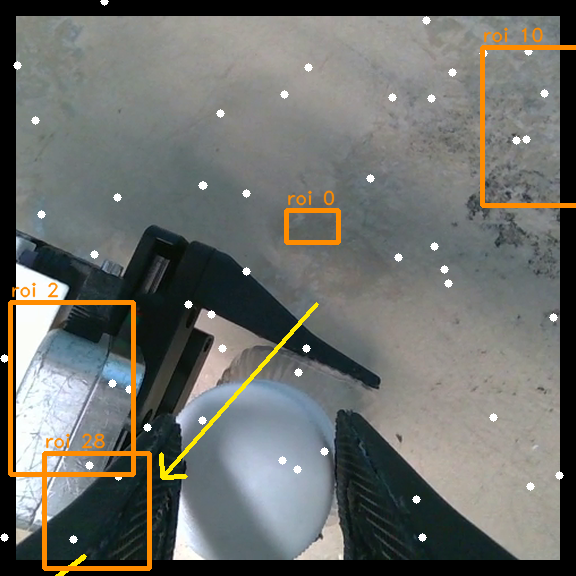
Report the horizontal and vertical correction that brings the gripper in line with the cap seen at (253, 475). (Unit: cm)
left 0.1 cm; down 1.2 cm
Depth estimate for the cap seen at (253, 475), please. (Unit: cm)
10.1 cm
